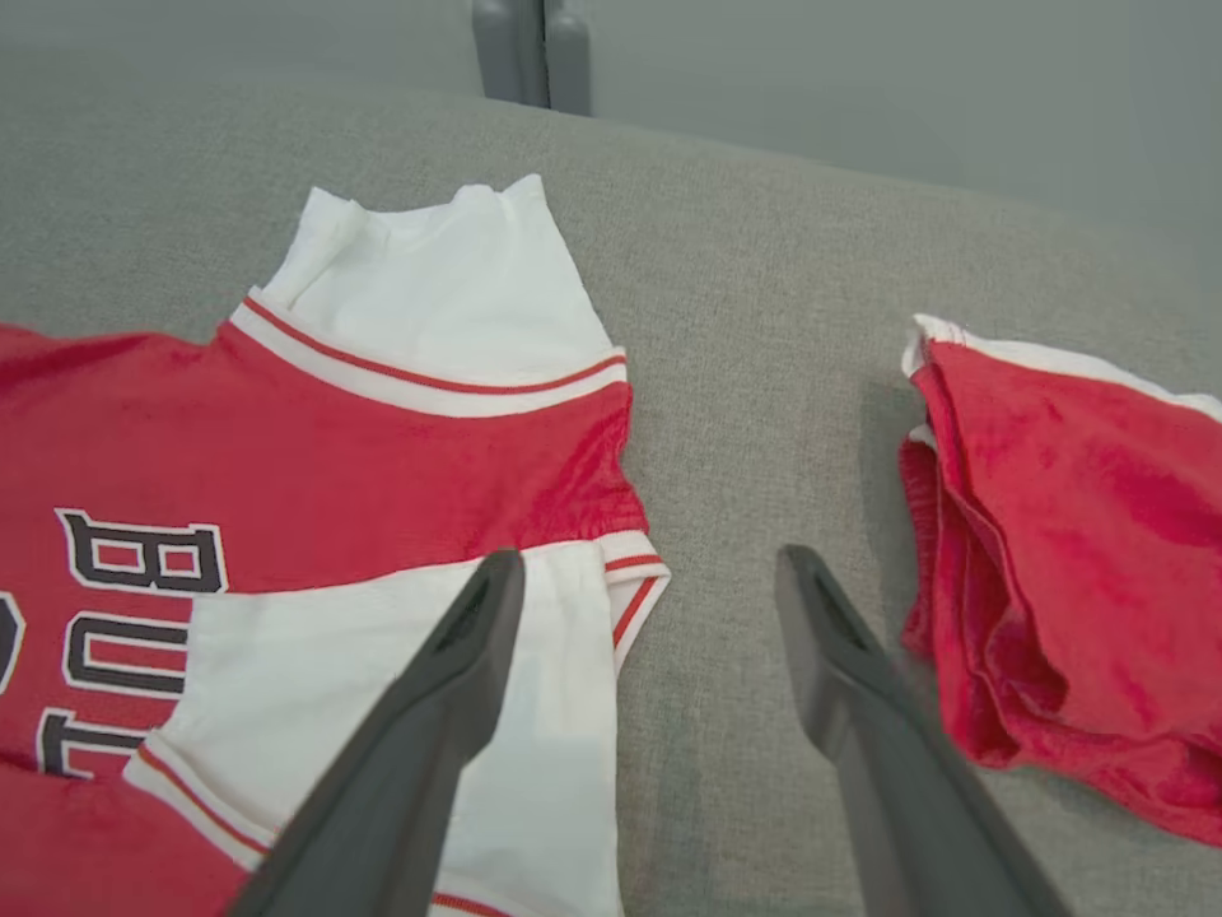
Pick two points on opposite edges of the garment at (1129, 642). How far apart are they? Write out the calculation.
Actual size ~ 15.0 cm
Endpoints: (1129, 373), (1129, 809)
Apparent size = 809 - 373 = 436 px
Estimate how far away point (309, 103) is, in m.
0.333
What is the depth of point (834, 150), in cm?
64.1
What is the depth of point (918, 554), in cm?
22.6
